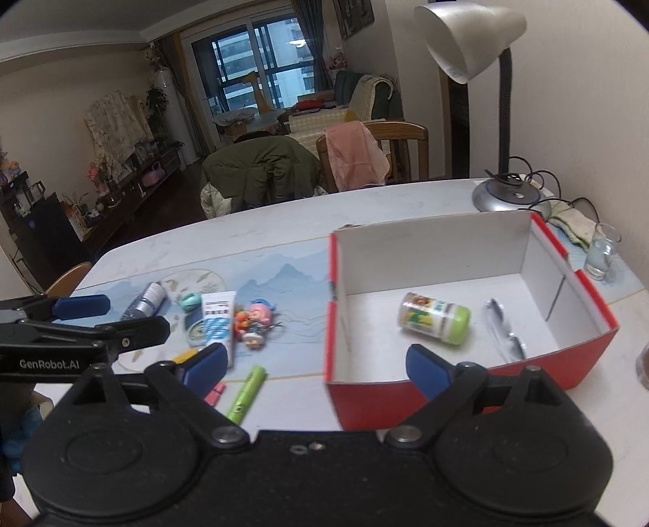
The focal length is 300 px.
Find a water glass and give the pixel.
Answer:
[602,251]

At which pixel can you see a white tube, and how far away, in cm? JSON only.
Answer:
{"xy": [216, 320], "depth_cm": 39.6}

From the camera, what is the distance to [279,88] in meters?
4.113

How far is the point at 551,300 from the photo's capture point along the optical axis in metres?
0.298

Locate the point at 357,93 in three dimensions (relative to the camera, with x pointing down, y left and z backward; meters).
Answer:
(-1.465, -0.306, -2.086)

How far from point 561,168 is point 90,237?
3238 millimetres

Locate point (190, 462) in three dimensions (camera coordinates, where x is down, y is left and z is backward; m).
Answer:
(0.034, 0.024, -0.045)

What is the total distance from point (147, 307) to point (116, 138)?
3662 mm

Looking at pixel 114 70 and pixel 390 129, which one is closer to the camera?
pixel 390 129

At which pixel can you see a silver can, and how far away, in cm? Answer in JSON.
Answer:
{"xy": [144, 304], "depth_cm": 46.3}

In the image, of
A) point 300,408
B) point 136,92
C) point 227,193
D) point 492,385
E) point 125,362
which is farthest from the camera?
point 136,92

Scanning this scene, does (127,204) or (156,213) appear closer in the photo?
(127,204)

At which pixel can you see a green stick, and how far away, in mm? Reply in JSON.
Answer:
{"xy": [245, 393], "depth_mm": 323}

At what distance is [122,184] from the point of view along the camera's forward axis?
9.282 feet

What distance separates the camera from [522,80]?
0.559m

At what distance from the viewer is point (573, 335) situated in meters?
0.247

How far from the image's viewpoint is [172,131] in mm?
3921

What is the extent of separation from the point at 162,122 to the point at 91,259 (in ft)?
8.824

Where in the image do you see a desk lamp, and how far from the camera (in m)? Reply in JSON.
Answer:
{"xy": [509, 194], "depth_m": 0.503}

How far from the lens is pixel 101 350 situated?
126 millimetres

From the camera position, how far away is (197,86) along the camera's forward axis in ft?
12.751

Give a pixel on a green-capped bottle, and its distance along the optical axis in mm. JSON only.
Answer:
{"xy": [436, 318], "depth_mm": 317}

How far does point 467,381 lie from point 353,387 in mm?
145
